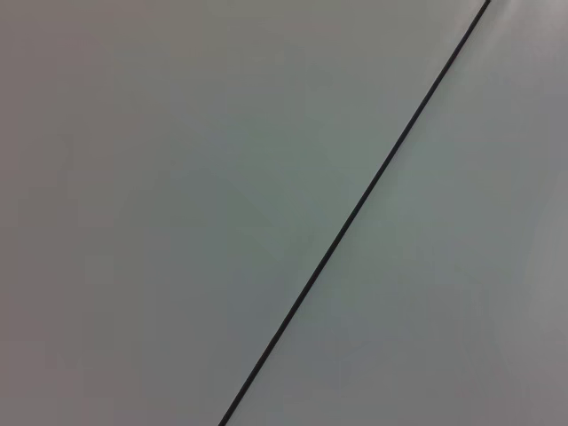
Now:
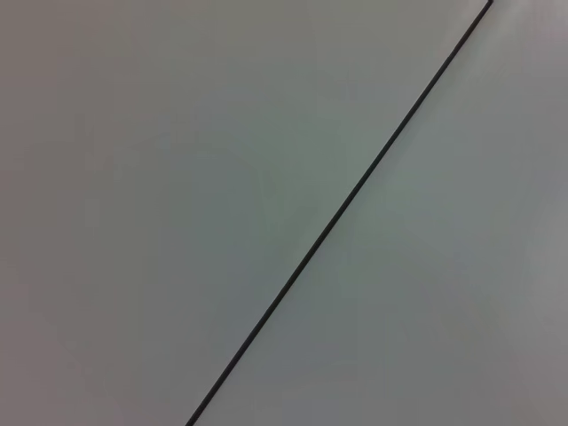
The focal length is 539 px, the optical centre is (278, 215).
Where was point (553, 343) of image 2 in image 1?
[553, 359]
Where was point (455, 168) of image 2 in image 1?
[446, 192]
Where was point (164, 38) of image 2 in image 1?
[158, 85]
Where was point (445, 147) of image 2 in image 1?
[434, 173]
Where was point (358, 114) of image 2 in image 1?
[348, 146]
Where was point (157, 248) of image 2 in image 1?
[159, 287]
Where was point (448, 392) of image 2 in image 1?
[452, 414]
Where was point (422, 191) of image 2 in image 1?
[414, 216]
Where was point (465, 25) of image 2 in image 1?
[447, 54]
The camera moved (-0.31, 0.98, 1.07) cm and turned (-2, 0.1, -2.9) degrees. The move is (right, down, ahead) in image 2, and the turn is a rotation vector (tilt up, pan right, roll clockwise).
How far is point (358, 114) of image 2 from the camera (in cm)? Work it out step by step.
Same point in image 1: (348, 146)
Lens distortion: small
Corrected for the turn = (348, 146) rotated by (2, -0.1, 2.9) degrees = (351, 130)
Shift in y = 130 - 114 = 16 px
Pixels from centre = 130 - 215 = -85 px
Depth = (focal length * move down - pixels from centre * move ahead) / shift = (539 * 0.98 - (-85) * 1.07) / 16 = (528.22 - (-90.95)) / 16 = 619.17 / 16 = 38.7 cm
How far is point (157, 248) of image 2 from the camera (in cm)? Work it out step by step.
Same point in image 1: (159, 287)
Lens distortion: small
Corrected for the turn = (159, 287) rotated by (2, -0.1, 2.9) degrees = (155, 262)
Shift in y = 262 - 248 = 14 px
Pixels from centre = 262 - 215 = 47 px
Depth = (focal length * move down - pixels from centre * move ahead) / shift = (539 * 0.98 - 47 * 1.07) / 14 = (528.22 - 50.29) / 14 = 477.93 / 14 = 34.1 cm
